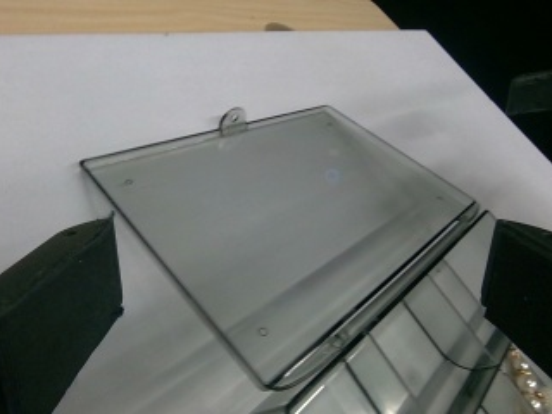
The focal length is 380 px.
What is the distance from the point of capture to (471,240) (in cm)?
28.4

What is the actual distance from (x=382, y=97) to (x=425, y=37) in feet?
0.703

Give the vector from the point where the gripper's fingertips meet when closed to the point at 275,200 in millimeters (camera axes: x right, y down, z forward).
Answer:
(-8, -11, 97)

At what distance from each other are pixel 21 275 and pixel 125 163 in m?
0.126

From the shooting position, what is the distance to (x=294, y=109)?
26.7cm

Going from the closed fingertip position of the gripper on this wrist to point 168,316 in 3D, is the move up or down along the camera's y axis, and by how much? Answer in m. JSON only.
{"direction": "down", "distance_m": 0.037}

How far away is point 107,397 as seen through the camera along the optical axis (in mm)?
126

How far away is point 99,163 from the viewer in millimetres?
172

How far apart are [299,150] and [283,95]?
52 millimetres

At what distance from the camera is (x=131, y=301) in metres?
0.147

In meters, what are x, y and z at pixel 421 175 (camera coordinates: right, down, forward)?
(0.115, -0.025, 0.300)

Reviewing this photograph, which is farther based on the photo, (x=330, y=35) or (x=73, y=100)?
(x=330, y=35)

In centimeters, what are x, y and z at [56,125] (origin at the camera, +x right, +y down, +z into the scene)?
(-10.3, -3.8, 17.2)

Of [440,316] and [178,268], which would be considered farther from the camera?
[440,316]

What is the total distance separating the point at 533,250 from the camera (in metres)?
0.075

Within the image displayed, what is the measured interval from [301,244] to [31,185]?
0.129 metres

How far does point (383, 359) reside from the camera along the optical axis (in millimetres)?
188

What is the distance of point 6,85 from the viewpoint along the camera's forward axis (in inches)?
6.69

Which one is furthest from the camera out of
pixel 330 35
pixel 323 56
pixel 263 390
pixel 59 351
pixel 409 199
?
pixel 330 35

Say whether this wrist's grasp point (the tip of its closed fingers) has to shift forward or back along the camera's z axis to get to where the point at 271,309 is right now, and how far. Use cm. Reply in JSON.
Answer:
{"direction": "forward", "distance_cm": 6.0}

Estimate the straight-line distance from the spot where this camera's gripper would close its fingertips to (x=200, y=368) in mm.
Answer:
74

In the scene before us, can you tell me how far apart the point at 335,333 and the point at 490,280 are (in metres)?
0.058

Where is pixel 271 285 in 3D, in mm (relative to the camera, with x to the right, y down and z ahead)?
(-2, 38, 181)

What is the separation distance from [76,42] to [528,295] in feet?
0.767

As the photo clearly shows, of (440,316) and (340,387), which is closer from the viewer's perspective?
(340,387)

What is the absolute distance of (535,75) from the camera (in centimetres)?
23.8

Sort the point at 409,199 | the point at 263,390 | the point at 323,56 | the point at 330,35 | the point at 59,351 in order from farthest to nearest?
the point at 330,35 > the point at 323,56 > the point at 409,199 > the point at 263,390 > the point at 59,351
